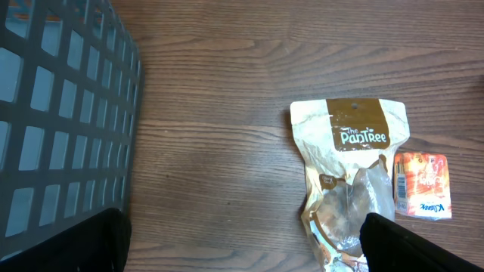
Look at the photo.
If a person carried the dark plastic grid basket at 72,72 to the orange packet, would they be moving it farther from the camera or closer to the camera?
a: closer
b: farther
b: farther
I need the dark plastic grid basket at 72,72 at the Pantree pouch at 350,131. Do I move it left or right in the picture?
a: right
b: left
a: right
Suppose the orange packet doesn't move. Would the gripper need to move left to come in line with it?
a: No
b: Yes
a: No
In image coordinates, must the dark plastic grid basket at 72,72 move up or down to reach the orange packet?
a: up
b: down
b: down
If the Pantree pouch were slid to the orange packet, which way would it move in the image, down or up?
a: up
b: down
b: down
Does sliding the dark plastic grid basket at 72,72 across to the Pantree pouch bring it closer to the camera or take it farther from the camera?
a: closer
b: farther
b: farther
